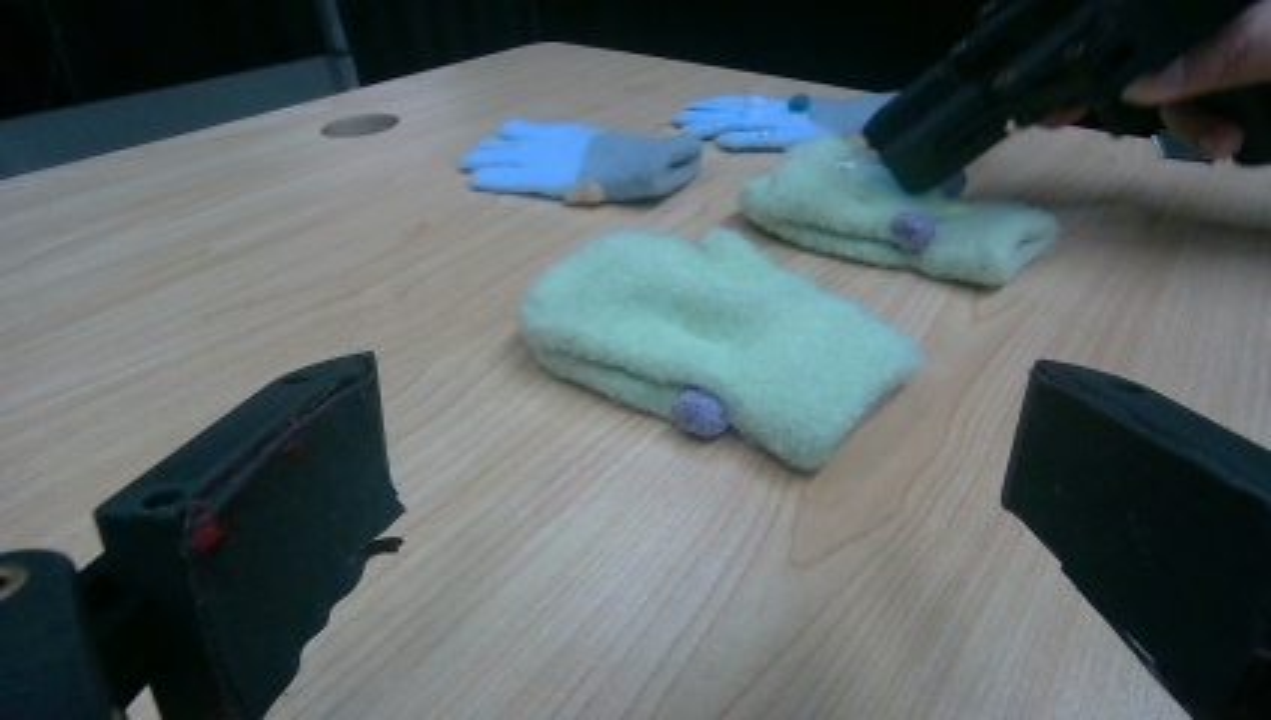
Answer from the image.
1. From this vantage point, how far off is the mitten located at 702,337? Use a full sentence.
The camera sees the mitten located at 702,337 at a depth of 7.5 in.
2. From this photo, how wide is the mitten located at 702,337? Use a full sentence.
Edge to edge, the mitten located at 702,337 spans 4.1 in.
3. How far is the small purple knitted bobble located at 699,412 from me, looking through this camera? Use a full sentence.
Looking through the camera, the small purple knitted bobble located at 699,412 is about 6.9 in away.
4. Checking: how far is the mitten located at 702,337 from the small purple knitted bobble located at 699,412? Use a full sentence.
A straight line from the mitten located at 702,337 to the small purple knitted bobble located at 699,412 would be 1.0 in long.
